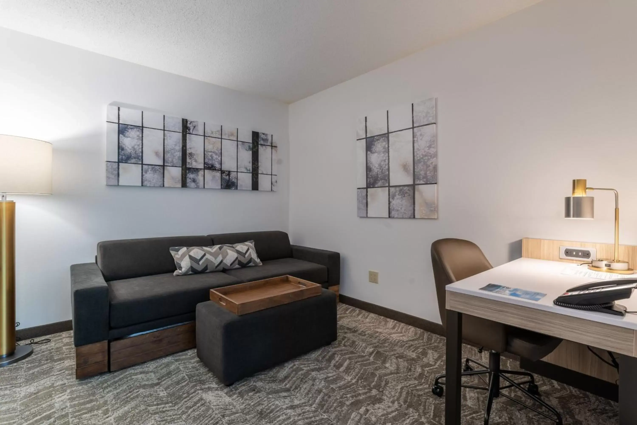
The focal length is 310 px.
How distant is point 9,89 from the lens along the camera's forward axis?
8.04 ft

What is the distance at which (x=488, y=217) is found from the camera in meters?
2.38

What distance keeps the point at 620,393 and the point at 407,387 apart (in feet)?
3.22

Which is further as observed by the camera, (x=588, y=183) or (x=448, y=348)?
(x=588, y=183)

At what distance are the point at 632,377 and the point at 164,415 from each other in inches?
85.5

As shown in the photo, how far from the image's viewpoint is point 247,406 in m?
1.70

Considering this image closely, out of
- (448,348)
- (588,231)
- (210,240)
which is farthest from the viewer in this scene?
(210,240)

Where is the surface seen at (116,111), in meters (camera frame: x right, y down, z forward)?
(-1.92, -0.96, 2.90)

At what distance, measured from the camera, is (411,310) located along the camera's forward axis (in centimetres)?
288

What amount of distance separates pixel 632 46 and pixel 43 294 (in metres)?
4.57

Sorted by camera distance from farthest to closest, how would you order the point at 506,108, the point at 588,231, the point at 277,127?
the point at 277,127, the point at 506,108, the point at 588,231

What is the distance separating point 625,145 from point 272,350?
2515 mm

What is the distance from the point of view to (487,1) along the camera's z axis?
6.84 ft

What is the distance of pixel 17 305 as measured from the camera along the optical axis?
2.51m

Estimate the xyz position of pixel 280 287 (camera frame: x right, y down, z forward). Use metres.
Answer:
(-0.32, 0.63, 2.55)

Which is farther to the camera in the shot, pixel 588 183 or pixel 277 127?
pixel 277 127

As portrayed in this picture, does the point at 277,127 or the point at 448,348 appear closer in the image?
the point at 448,348

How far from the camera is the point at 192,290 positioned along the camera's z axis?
2.39m

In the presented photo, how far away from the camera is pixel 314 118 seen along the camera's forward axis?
12.7 feet

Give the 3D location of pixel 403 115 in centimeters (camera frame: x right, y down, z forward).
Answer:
(81, -92, 290)

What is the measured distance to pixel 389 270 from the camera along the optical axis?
3.06 metres

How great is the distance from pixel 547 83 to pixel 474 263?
1346mm

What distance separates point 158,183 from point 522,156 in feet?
10.7
